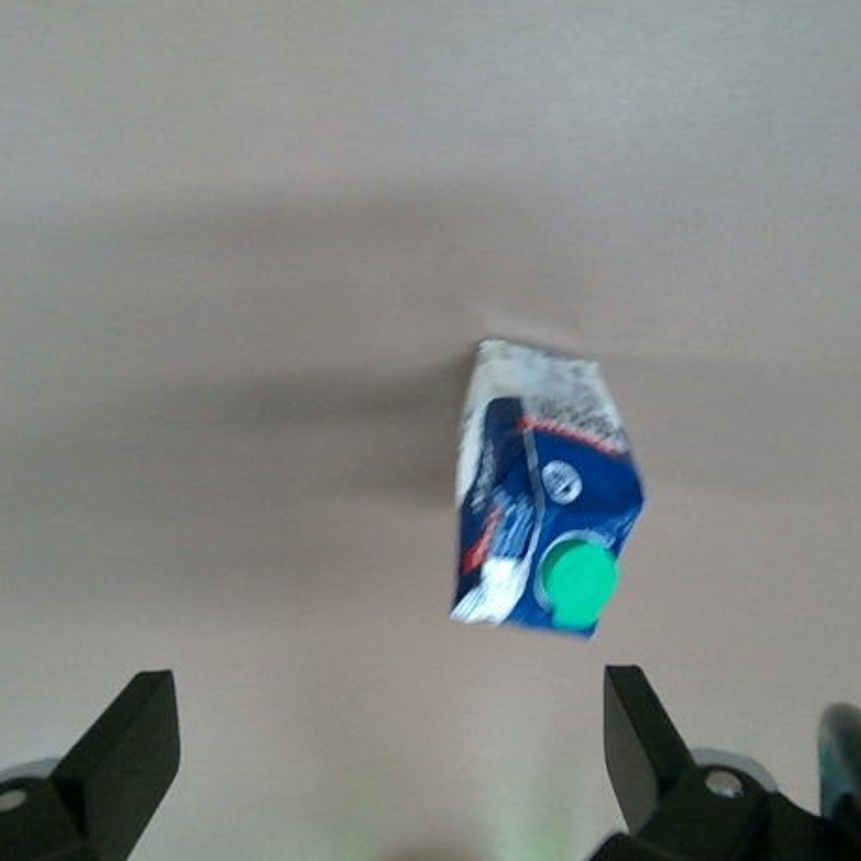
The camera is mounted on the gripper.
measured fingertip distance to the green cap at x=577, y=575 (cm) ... 14.8
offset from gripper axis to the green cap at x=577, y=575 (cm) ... right 6.9; down 2.1
